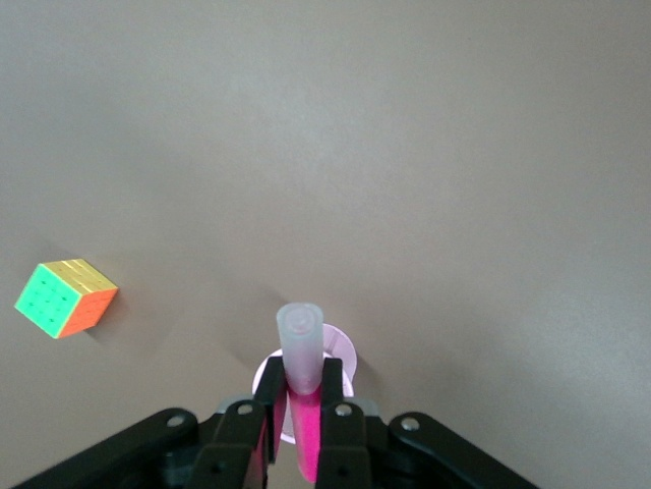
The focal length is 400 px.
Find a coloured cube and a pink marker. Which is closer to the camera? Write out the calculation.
Coloured cube: pixel (66, 295), depth ≈ 41.2 cm
Pink marker: pixel (299, 320), depth ≈ 13.5 cm
Depths: 13.5 < 41.2
Answer: pink marker
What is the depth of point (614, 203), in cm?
38.4
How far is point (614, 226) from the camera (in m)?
0.386
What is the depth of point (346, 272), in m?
0.427
